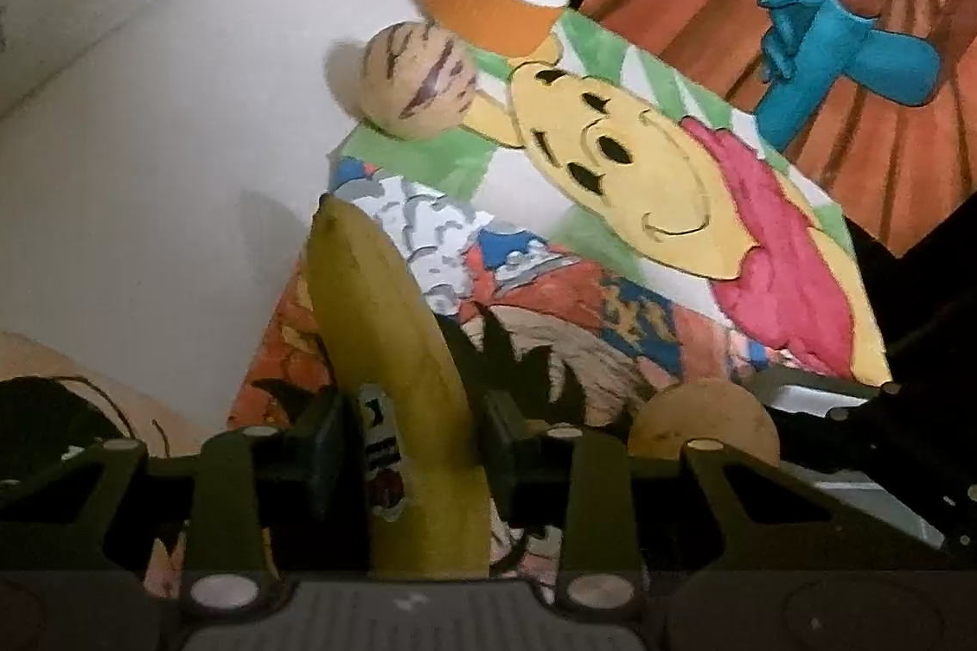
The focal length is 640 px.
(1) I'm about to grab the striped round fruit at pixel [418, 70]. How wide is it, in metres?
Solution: 0.047 metres, roughly.
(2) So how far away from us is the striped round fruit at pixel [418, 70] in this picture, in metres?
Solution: Around 0.251 metres.
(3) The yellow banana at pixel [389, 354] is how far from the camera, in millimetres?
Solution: 148 millimetres or so.
